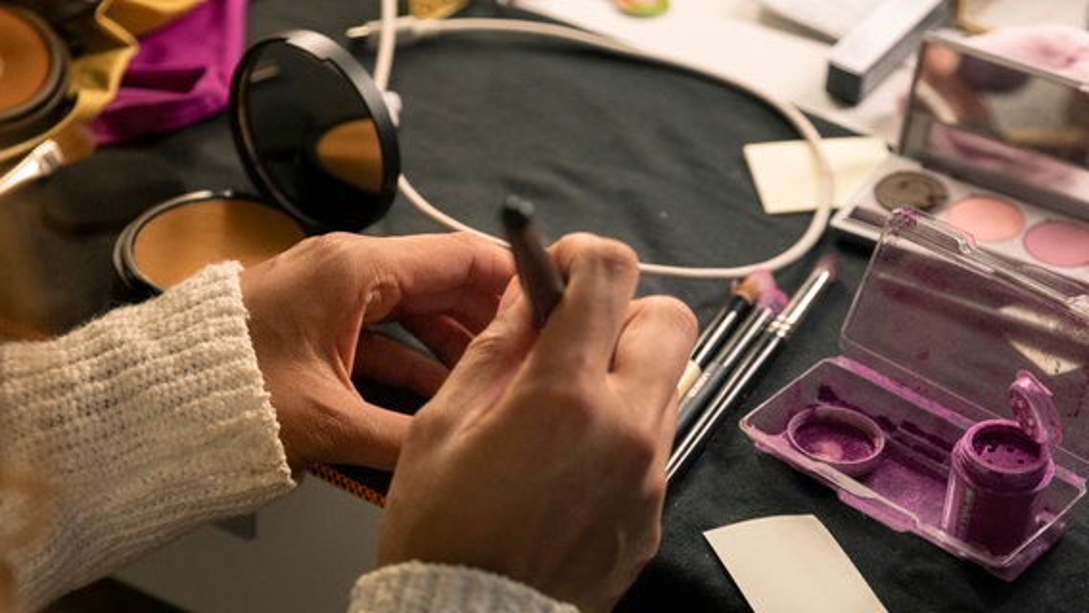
Between the pink eyeshadow pan at (x=986, y=217) and the purple cosmetic pot at (x=1003, y=472), the greater distance from the camera belongs to the pink eyeshadow pan.
The picture puts the cosmetic tin at (x=282, y=158) at a depth of 785 mm.
A gripper closing on the makeup brush at (x=752, y=364) needs an opening of about 9 mm.
The physical length of the purple cosmetic pot at (x=1003, y=472) comes to roughly 57 mm.
The cosmetic tin at (x=282, y=158) is roughly 72 mm across.
The span of the purple cosmetic pot at (x=1003, y=472) from edge to edge is 32 mm.
